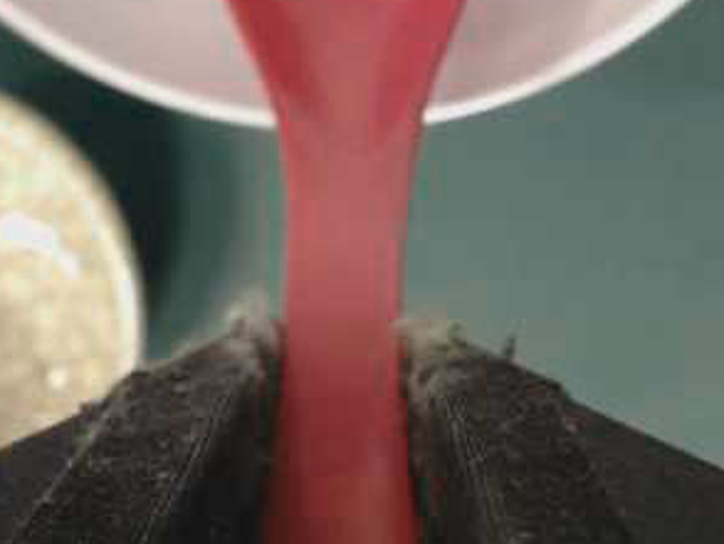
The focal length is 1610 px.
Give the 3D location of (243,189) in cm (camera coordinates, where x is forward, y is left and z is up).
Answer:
(32.2, 2.4, 1.7)

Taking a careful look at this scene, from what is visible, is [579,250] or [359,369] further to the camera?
[579,250]

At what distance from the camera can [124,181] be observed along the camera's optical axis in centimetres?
32.7

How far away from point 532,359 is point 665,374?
2.6 centimetres

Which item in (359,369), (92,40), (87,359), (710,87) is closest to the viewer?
(359,369)

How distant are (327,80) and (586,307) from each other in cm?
15.7

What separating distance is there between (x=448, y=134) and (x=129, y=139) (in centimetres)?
6.5

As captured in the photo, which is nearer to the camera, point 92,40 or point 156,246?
point 92,40

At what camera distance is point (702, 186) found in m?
0.301

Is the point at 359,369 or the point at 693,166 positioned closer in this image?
the point at 359,369

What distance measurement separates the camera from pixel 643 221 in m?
0.306

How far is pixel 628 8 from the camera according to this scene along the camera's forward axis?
22.6 centimetres

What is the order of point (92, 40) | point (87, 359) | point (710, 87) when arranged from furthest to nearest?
point (87, 359) > point (710, 87) > point (92, 40)

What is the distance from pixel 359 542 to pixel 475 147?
16.5 cm

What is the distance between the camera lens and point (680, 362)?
31.5cm

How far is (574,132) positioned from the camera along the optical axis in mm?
303

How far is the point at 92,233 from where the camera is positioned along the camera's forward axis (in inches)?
12.03

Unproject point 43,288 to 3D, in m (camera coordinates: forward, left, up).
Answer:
(0.327, 0.065, -0.003)

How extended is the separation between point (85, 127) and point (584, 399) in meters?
0.114

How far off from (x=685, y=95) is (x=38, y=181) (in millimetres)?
122

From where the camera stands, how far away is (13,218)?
319mm

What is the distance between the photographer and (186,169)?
0.323 m

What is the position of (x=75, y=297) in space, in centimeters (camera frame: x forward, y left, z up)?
(32.3, 5.8, -0.5)
